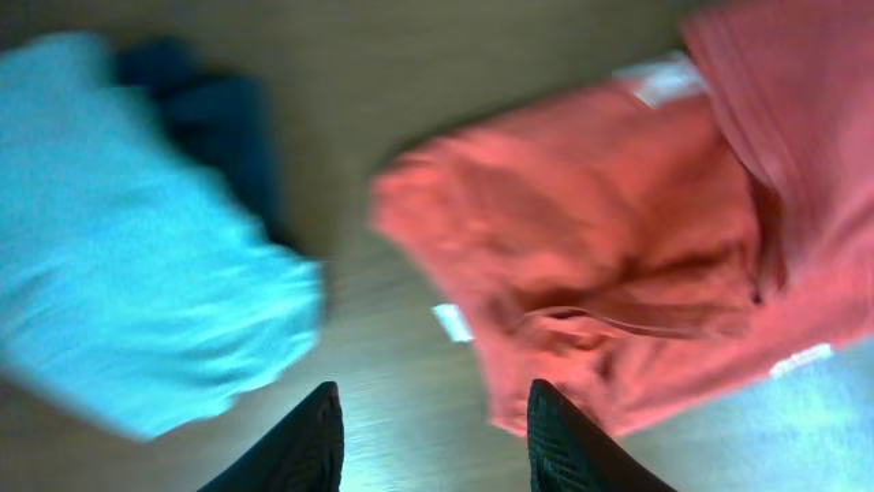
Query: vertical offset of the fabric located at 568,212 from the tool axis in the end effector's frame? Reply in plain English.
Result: The up/down move of the end effector in its own frame that lines it up with the fabric located at 568,212 is 43 mm down.
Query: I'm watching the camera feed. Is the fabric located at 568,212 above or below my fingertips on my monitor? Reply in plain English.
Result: The fabric located at 568,212 appears above the fingertips in the shot.
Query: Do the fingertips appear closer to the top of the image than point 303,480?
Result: Yes.
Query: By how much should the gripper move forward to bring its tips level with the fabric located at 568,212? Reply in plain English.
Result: Moving straight along its axis, the tool tip reaches the level of the fabric located at 568,212 after 219 mm.
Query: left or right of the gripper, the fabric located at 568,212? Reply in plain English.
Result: Horizontally, the fabric located at 568,212 is offset from the gripper to the right.
